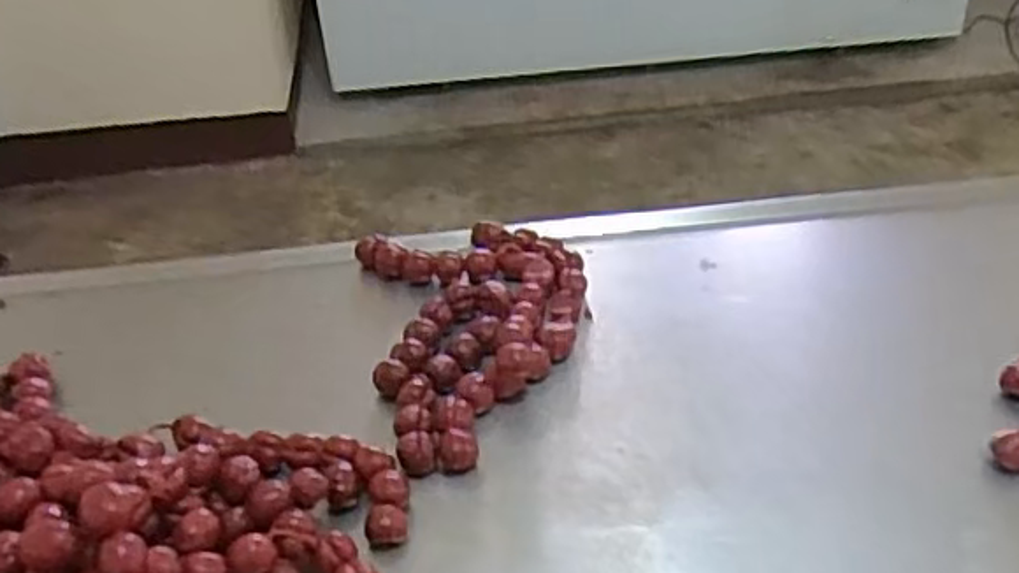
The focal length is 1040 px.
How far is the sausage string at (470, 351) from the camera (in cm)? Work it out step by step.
Edge pixels: (474, 224), (473, 468)
Actual size ≈ 23.7 cm
Size in pixels = sqrt((474 - 473)^2 + (468 - 224)^2) = 244 px
Depth = focal length * actual size / size in pixels = 1040 * 23.7 / 244 = 101.0 cm
